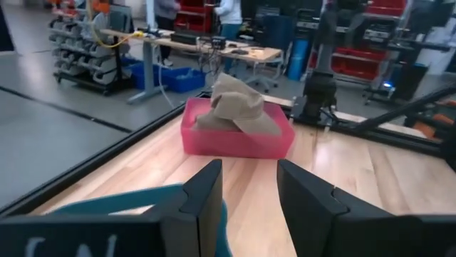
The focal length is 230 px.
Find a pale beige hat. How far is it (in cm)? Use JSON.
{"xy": [236, 113], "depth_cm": 48.4}
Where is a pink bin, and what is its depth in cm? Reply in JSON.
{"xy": [230, 143], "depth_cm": 51.1}
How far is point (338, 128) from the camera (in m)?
0.705
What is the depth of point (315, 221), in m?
0.068
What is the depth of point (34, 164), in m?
1.737
